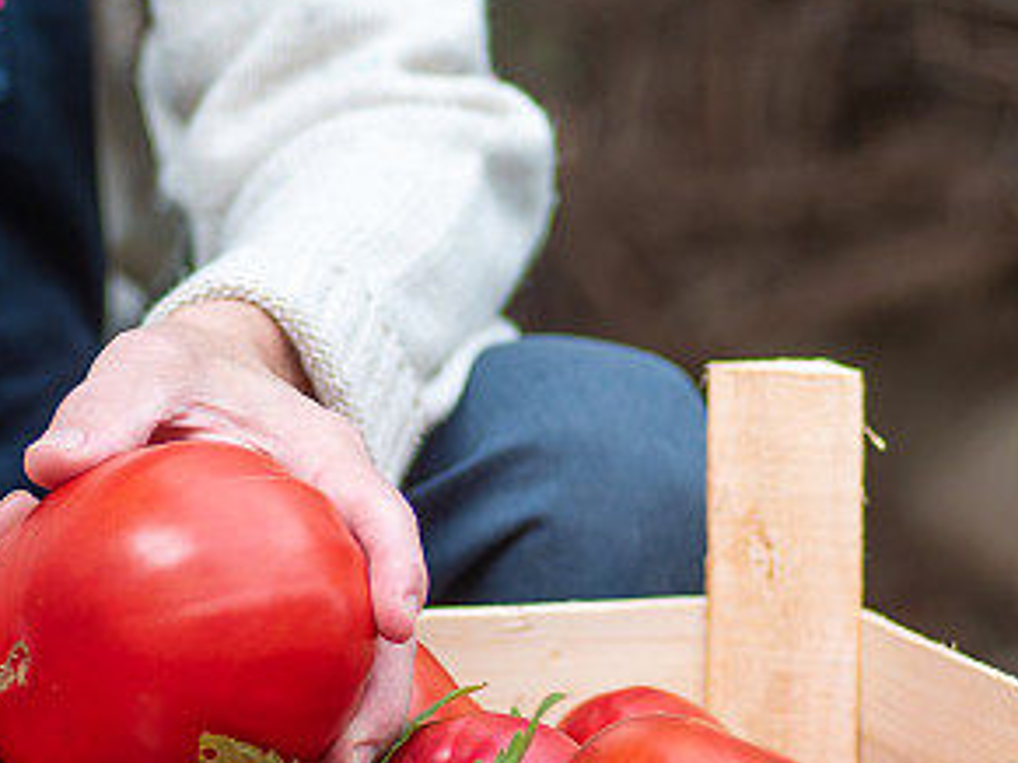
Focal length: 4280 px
the ribbed cuff seen at (323,341) / the red tomato seen at (166,624) distance: 0.17 meters
the red tomato seen at (166,624) range from camera: 1.12 meters
